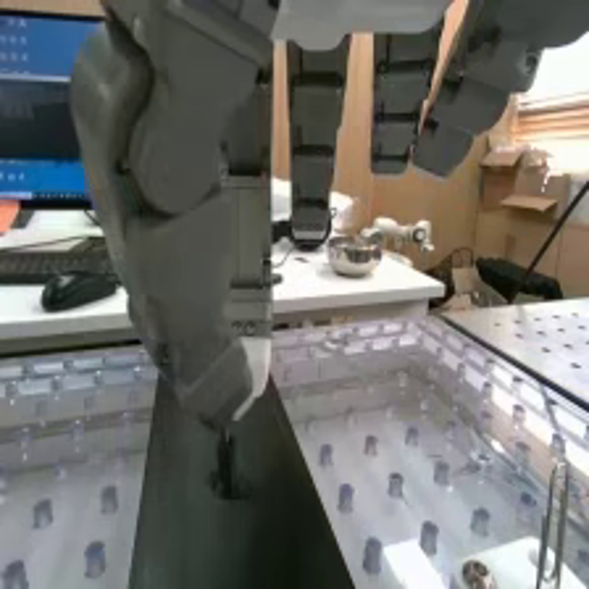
Query: Based on this photo, what's the distance between the point at (x=540, y=169) and the shiny metal bowl at (x=353, y=259)?
A. 277 cm B. 595 cm
Result: A
Query: Based on this photo, what's the distance between the point at (x=266, y=453) and the point at (x=548, y=314)?
A. 34 cm B. 61 cm
Result: A
Query: Based on this photo, what's the distance between the point at (x=474, y=440) and the point at (x=445, y=545)?
A. 2 cm B. 4 cm C. 7 cm
Result: C
